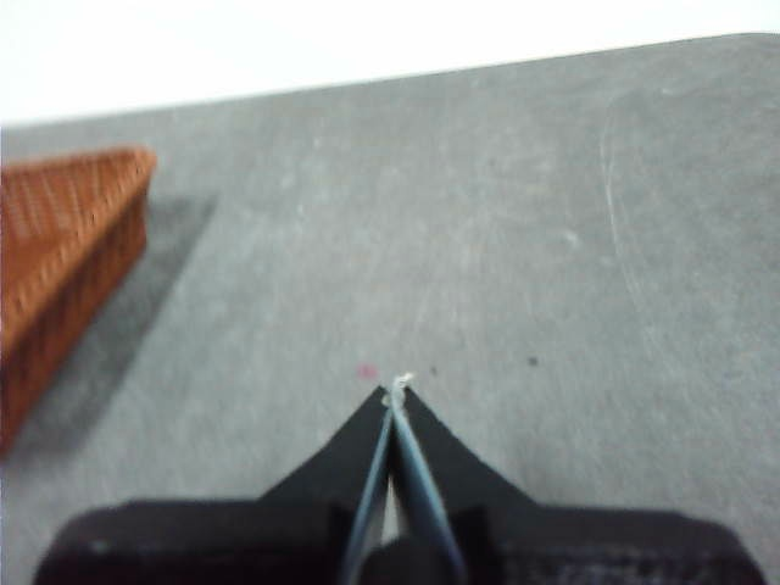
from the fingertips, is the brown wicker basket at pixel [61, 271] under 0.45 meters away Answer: yes
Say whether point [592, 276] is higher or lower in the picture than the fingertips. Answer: higher
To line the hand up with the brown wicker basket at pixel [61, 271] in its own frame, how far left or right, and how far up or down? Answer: 0.182 meters left, 0.025 meters down
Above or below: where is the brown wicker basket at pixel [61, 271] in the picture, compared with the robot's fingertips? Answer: above
